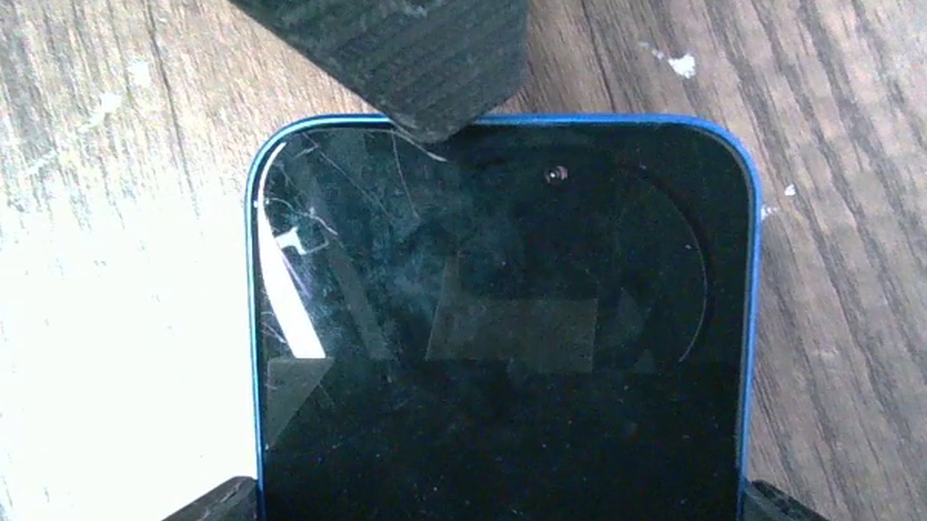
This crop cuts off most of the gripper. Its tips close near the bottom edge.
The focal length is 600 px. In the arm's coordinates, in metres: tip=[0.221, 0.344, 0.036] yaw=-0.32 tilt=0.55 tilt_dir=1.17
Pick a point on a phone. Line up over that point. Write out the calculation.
Phone: pixel (503, 314)
Going straight down, the gripper lands at: (498, 516)
Error right in the image ≈ 0.000 m
Error up in the image ≈ 0.031 m
Image right, in the arm's axes = (cos(yaw), sin(yaw)) = (cos(-0.32), sin(-0.32)) = (0.949, -0.315)
Image up, in the arm's axes = (-sin(yaw), cos(yaw)) = (0.315, 0.949)
Move = error right × image right + error up × image up = 0.000 × (0.949, -0.315) + 0.031 × (0.315, 0.949) = (0.010, 0.029) m
Target = tip + move = (0.221, 0.344) + (0.010, 0.029) = (0.231, 0.373) m
Distance to move = √(0.010² + 0.029²) = 0.031 m
Lined up before moving (within 0.02 m)? 0.031 ≥ 0.02, so no
